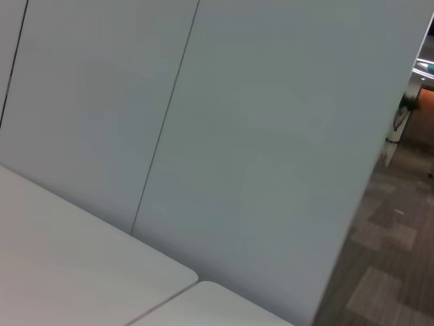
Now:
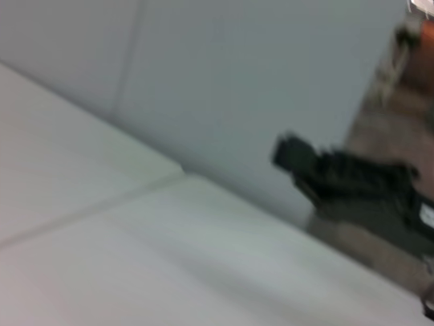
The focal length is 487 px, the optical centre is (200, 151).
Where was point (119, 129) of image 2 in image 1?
[139, 238]
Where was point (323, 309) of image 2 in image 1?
out of view
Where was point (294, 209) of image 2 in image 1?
[301, 314]
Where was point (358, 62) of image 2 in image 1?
[348, 182]
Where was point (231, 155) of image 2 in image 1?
[241, 262]
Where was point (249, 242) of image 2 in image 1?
out of view
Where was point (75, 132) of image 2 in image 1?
[100, 247]
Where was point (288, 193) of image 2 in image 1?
[295, 299]
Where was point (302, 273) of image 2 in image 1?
out of view
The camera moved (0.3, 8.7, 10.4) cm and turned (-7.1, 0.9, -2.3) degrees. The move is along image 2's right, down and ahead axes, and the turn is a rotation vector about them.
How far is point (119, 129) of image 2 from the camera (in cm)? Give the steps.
In image 1: (139, 238)
Lens distortion: small
Corrected for the turn = (139, 238) rotated by (7.1, -0.9, 2.3) degrees = (130, 174)
Parallax in y = 174 - 129 = 45 px
Pixels from centre = 174 - 151 = 23 px
Depth = (focal length * move down - pixels from centre * move ahead) / parallax = (487 * 8.7 - 23 * 10.4) / 45 = (4236.9 - 239.2) / 45 = 3997.7 / 45 = 88.8 cm
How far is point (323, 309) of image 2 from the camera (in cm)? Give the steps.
In image 1: out of view, so can't triangulate
Estimated depth ≈ 56.9 cm
